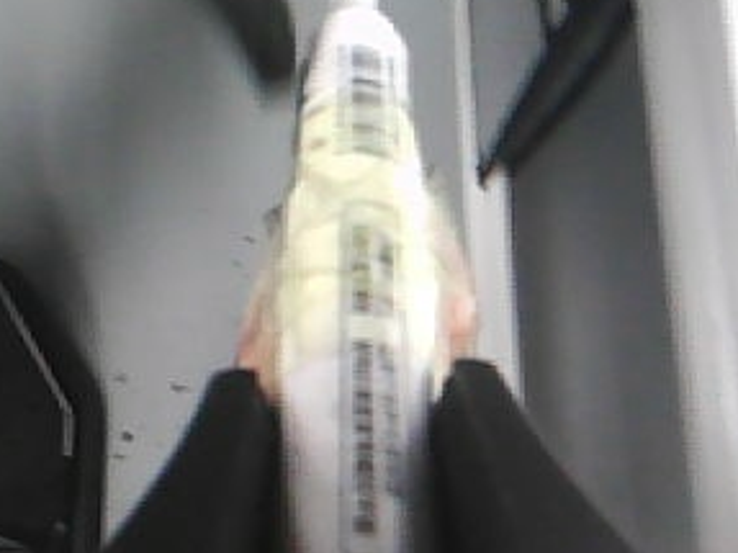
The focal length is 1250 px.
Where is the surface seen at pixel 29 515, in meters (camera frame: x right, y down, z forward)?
(-0.243, 0.169, 0.933)

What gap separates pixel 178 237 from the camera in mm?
1117

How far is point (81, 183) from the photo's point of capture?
1.124 meters

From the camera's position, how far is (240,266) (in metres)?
1.114

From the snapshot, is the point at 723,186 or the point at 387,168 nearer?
the point at 387,168

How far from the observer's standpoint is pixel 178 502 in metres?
0.091

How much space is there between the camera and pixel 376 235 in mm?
127

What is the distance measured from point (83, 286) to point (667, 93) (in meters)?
0.863

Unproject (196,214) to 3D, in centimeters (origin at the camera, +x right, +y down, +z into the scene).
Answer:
(-15.4, -5.5, 112.4)

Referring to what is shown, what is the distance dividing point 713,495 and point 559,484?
7.75 inches

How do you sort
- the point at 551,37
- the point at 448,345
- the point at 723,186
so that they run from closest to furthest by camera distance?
the point at 448,345, the point at 723,186, the point at 551,37

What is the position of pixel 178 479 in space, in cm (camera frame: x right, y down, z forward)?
(-1.4, 1.5, 9.5)

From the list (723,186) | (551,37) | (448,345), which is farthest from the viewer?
(551,37)

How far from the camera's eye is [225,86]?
1.160m

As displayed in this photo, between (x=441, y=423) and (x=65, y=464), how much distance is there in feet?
2.900

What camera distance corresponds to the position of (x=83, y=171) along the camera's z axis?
1.127m

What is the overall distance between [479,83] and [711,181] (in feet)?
1.291

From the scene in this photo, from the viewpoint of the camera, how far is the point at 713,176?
0.289 metres

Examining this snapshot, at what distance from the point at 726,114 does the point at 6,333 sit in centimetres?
76.6

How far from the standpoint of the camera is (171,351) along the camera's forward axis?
1092 mm

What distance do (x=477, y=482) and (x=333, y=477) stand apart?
0.014 metres

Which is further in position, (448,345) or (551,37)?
(551,37)

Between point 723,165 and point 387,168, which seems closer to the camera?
point 387,168
